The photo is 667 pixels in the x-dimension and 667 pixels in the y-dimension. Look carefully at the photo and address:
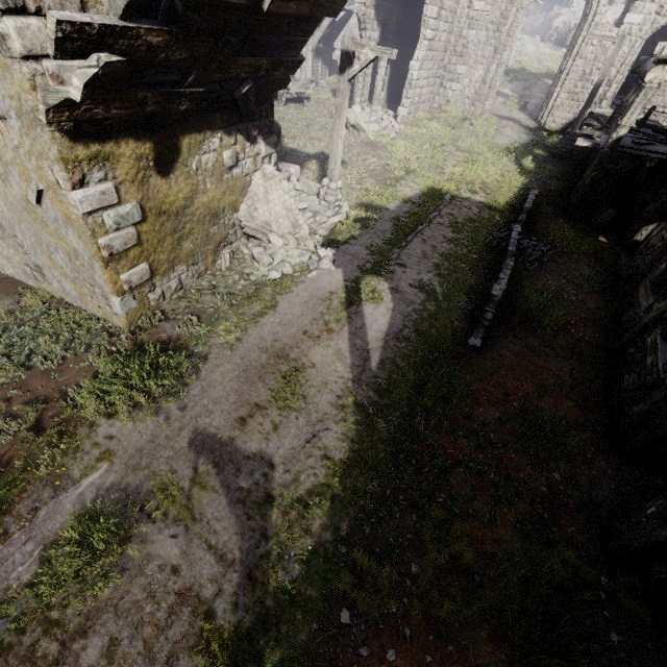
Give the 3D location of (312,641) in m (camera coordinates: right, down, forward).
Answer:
(-0.26, 3.79, 4.11)

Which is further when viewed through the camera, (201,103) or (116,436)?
(201,103)

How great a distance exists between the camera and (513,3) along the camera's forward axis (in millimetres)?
18422

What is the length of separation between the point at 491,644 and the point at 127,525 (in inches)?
203

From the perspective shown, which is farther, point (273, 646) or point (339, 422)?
point (339, 422)

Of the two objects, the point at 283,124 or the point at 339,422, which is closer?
the point at 339,422

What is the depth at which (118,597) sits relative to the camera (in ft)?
13.8

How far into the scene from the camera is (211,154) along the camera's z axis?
25.3 ft

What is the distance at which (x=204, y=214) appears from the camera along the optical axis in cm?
821

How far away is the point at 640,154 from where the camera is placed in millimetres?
11141

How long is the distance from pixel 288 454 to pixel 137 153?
6.08 metres

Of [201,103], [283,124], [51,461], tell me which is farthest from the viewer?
[283,124]

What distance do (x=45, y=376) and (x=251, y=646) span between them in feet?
19.7

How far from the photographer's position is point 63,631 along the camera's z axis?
3.96 metres

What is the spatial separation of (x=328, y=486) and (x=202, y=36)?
7.36 meters

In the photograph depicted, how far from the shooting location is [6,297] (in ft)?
26.1

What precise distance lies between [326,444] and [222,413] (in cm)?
200

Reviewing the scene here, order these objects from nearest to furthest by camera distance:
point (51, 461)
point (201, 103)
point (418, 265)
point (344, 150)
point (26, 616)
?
point (26, 616)
point (51, 461)
point (201, 103)
point (418, 265)
point (344, 150)

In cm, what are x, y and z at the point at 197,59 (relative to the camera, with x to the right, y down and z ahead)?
(-224, -451, 550)

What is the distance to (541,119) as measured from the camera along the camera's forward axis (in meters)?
20.5

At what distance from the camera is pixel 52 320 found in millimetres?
7332

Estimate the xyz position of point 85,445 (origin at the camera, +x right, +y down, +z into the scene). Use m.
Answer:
(-4.12, 1.87, 5.55)

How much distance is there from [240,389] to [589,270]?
1121cm
